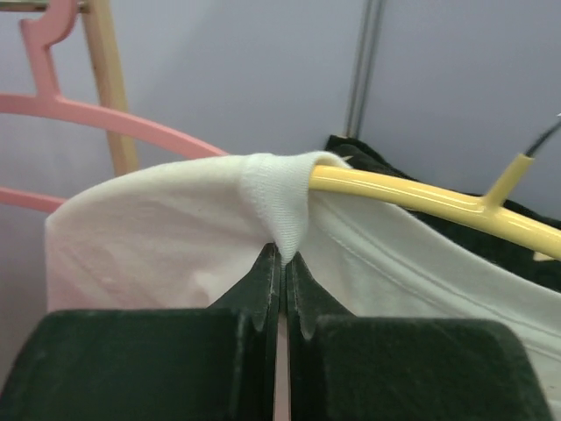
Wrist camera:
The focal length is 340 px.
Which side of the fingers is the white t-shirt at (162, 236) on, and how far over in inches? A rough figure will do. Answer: Lining my fingers up with the white t-shirt takes a sideways move of 2 inches left.
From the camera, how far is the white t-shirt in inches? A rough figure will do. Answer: The distance from the camera to the white t-shirt comes out to 6 inches.
